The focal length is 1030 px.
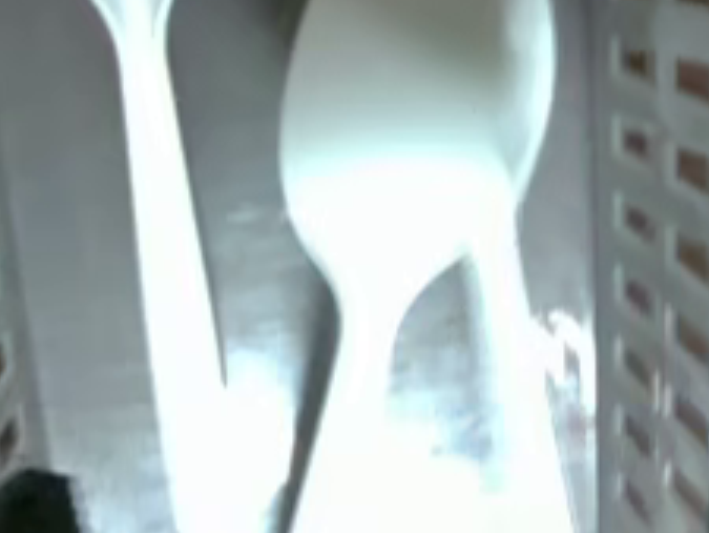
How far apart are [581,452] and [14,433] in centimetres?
10.5

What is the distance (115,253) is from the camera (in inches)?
7.09

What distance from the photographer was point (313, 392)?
0.192m

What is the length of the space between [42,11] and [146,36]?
0.022 metres

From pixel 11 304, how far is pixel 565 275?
0.324 feet

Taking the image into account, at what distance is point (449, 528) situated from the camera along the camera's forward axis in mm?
205

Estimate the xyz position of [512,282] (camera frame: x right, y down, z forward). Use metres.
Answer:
(0.029, 0.003, 0.189)

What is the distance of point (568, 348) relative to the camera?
196 mm

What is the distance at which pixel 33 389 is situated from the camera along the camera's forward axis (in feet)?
0.608

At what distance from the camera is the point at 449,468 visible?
20.1 centimetres

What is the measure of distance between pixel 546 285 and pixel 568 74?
0.129ft

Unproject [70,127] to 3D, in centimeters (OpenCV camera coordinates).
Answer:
(-4.7, -2.3, 17.2)

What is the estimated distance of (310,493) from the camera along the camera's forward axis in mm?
197

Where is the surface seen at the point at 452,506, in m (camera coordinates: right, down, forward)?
(0.019, 0.046, 0.203)

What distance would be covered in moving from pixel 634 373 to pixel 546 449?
2.6cm

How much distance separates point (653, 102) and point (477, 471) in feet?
0.260

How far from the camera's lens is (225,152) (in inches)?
6.95

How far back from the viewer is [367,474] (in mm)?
199
